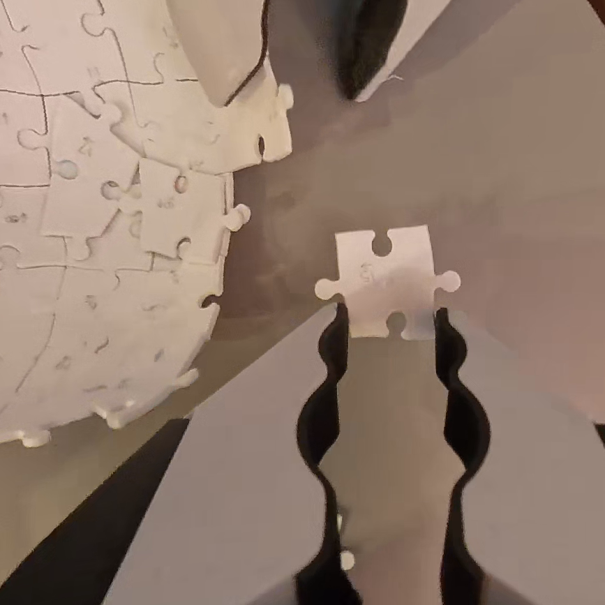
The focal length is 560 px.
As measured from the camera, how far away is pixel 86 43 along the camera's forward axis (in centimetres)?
17.5

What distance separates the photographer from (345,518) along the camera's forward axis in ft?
0.58

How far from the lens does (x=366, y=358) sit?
0.596ft

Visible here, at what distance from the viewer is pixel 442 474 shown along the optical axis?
0.578 ft

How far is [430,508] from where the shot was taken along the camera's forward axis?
176 millimetres

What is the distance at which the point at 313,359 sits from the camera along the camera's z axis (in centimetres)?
10.9

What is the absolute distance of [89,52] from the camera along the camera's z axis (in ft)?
0.58

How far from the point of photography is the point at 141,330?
174 mm
